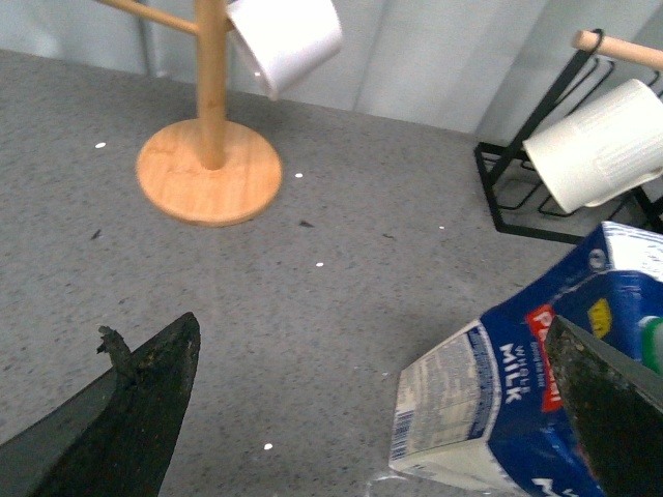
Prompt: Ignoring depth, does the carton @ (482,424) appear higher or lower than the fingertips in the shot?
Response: lower

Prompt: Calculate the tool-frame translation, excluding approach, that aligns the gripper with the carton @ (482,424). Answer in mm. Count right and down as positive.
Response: 66, 104

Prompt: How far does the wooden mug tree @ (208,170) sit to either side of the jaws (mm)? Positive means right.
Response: -120

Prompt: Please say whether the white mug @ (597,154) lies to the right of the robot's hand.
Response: yes

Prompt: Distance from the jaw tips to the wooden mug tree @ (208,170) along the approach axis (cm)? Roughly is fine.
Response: 29

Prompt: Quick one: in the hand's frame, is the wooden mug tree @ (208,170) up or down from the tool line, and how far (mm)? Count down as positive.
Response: 52

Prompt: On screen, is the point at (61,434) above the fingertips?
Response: no

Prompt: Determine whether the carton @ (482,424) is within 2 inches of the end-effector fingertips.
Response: no

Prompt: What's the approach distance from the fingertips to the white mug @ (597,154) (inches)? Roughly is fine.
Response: 10

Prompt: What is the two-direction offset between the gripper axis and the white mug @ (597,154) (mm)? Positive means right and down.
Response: 217, 30

